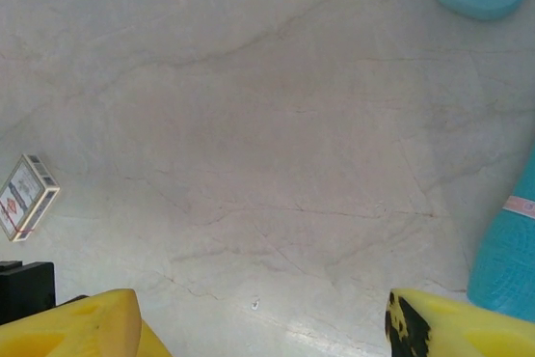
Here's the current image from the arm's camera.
- Find the small printed box and give the pixel.
- (24, 196)
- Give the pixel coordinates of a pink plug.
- I can't tell, because I don't see any pink plug.
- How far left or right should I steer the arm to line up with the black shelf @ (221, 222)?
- I can't answer that: there isn't a black shelf in the photo.
